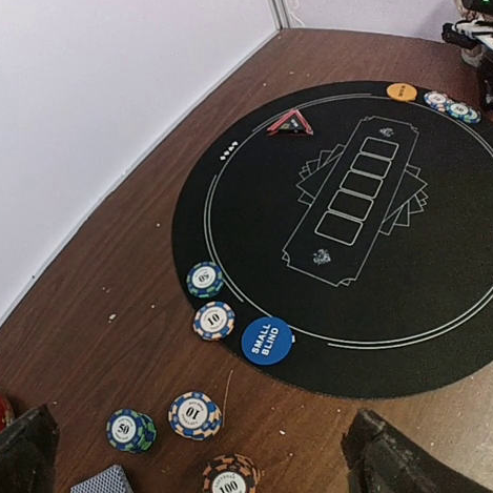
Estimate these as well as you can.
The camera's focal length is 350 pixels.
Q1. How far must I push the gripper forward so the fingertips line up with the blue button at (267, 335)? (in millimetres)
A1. 199 mm

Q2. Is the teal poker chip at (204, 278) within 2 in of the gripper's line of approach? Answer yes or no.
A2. no

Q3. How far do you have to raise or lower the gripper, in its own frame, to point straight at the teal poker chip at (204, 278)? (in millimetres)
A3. down: 96 mm

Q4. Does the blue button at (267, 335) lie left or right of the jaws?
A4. right

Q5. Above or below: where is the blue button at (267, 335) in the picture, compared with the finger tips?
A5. above

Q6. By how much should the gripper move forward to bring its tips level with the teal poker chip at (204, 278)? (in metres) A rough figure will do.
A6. 0.27 m

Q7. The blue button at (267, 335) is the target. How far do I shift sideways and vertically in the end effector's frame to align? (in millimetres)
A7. right: 63 mm / down: 119 mm

